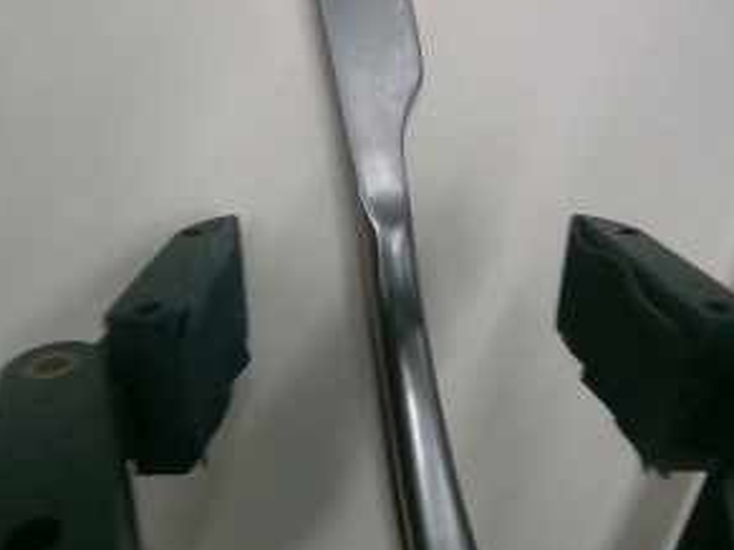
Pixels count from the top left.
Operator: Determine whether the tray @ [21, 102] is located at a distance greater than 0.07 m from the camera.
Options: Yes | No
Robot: Yes
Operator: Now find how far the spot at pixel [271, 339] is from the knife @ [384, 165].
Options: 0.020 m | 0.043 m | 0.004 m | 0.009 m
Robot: 0.043 m
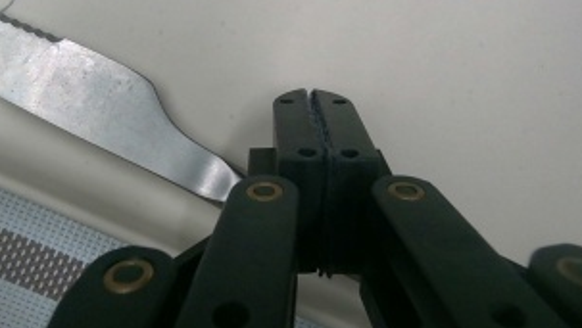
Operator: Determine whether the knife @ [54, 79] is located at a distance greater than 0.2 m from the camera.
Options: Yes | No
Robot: No
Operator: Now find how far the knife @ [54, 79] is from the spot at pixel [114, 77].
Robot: 0.015 m
